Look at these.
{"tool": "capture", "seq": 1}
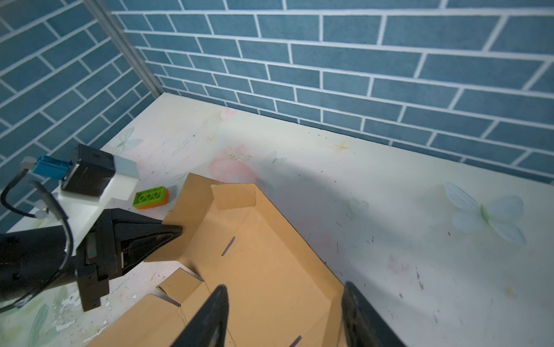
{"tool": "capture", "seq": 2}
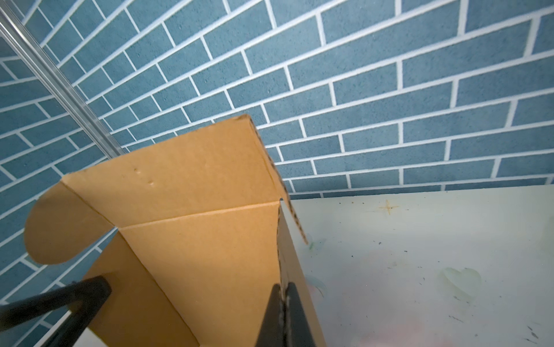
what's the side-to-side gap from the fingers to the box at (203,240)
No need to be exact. Left: 55 mm
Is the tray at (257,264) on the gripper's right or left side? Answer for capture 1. Left
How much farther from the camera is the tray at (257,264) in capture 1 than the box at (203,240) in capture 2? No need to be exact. 123 mm
